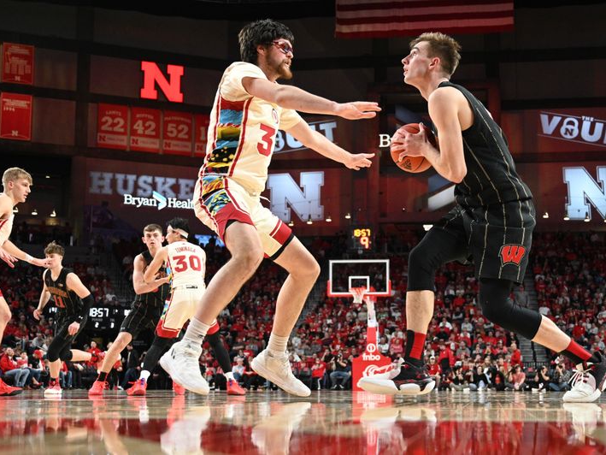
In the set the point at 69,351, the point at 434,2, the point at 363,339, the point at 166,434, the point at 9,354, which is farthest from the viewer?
the point at 434,2

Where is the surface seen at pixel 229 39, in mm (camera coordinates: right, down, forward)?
(-3049, -7781, 30419)

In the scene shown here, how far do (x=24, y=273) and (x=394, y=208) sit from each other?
43.6 ft

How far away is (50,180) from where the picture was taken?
29.8 metres

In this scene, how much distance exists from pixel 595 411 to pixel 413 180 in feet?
79.7

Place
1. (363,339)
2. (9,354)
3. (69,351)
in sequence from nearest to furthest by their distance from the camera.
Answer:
1. (69,351)
2. (9,354)
3. (363,339)

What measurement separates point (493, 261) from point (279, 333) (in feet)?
4.45

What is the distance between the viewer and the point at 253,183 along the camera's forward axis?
4.30 meters

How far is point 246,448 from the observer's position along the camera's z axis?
206cm

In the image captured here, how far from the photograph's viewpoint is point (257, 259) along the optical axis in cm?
390

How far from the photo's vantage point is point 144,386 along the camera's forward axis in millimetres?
8044

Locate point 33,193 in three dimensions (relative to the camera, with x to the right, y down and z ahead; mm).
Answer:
(-10971, -1376, 29836)

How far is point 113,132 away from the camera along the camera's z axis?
93.5 feet

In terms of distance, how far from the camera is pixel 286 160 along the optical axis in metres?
29.4

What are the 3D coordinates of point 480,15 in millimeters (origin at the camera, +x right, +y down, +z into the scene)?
(5976, -7111, 24711)

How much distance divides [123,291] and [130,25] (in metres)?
11.1

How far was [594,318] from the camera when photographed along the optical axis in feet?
68.5

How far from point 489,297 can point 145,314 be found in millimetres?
5947

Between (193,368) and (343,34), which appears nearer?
(193,368)

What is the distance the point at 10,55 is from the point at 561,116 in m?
20.7

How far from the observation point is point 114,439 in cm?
227

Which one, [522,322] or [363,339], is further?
[363,339]

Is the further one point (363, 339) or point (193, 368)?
point (363, 339)
